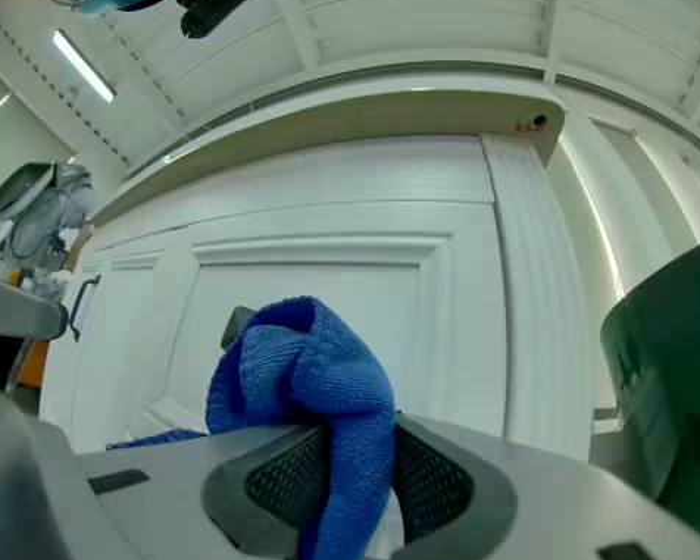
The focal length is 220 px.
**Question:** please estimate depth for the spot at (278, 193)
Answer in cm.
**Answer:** 20.2 cm.

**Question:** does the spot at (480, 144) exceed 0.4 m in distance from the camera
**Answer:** Nope.

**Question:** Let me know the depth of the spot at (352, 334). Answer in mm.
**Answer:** 90 mm.

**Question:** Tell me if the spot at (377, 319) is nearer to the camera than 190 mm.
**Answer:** Yep.

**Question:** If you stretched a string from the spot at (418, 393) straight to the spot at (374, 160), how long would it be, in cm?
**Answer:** 18.7 cm.

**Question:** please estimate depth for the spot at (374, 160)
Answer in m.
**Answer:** 0.188 m.

